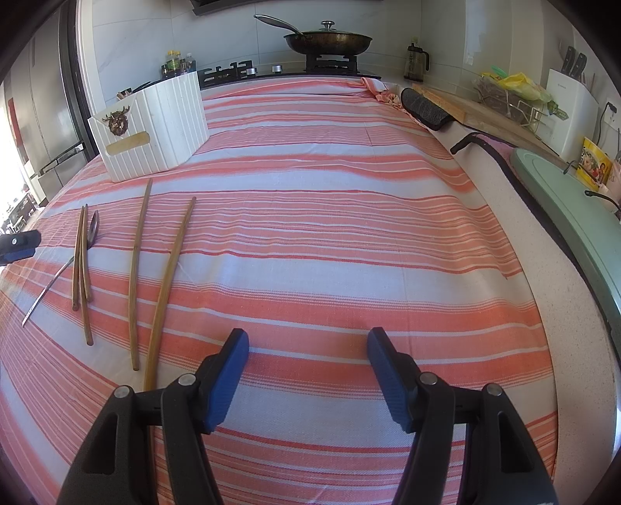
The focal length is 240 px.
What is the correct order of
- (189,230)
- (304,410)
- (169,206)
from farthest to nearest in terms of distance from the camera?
(169,206)
(189,230)
(304,410)

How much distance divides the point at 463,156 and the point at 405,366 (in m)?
0.253

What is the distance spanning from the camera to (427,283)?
0.136 meters

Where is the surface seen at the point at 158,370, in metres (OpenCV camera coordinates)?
(-0.083, 0.058, 0.107)

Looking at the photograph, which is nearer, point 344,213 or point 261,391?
point 261,391

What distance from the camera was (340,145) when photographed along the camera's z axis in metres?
0.263

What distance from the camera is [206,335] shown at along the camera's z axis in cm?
12.3

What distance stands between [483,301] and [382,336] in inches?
3.17

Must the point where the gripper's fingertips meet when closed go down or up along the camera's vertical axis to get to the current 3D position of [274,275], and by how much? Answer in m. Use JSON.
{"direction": "up", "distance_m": 0.032}

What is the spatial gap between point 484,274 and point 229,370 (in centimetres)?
16.4

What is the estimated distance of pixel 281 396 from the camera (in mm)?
102

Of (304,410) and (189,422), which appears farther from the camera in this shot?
(304,410)

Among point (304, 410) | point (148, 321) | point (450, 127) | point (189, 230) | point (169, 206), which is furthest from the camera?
point (450, 127)

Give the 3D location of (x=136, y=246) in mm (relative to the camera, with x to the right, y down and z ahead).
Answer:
(-144, -19, 165)

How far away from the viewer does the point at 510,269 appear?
131mm

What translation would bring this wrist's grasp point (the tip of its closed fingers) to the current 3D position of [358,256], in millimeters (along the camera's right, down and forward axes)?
(33, -44, 24)

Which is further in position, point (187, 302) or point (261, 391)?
point (187, 302)

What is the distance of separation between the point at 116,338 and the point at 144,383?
0.142ft

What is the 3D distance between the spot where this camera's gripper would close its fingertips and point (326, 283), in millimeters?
32

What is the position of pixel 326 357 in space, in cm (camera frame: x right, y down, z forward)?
(1.0, 4.5, 11.4)

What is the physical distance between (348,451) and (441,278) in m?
0.116

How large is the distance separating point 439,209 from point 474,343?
0.118 meters

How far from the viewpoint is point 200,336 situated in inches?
4.79

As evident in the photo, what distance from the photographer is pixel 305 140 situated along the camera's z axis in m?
0.278

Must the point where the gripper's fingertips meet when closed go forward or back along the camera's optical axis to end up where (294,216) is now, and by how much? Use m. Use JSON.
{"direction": "forward", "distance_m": 0.052}

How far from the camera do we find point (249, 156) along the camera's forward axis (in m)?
0.258

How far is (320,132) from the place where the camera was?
293 millimetres
